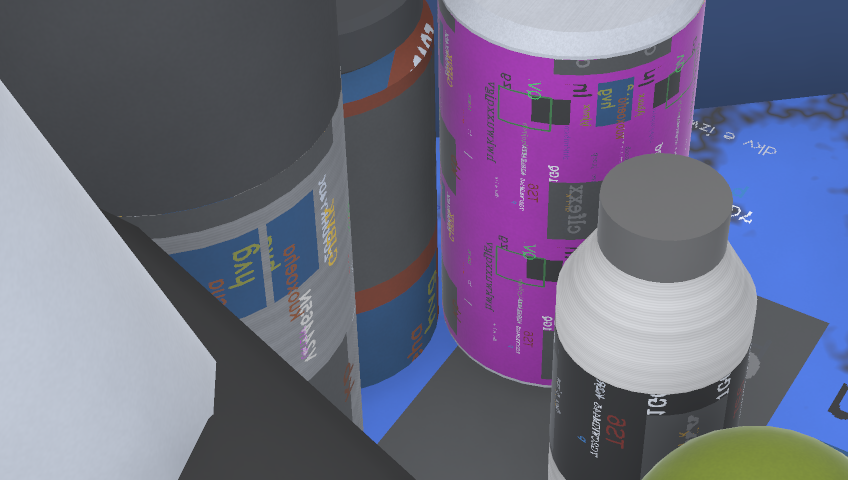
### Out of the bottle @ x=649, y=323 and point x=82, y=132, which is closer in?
point x=82, y=132

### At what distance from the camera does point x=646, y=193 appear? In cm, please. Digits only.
39.7

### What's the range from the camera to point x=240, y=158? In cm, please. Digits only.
31.9

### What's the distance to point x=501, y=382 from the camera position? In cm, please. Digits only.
49.1

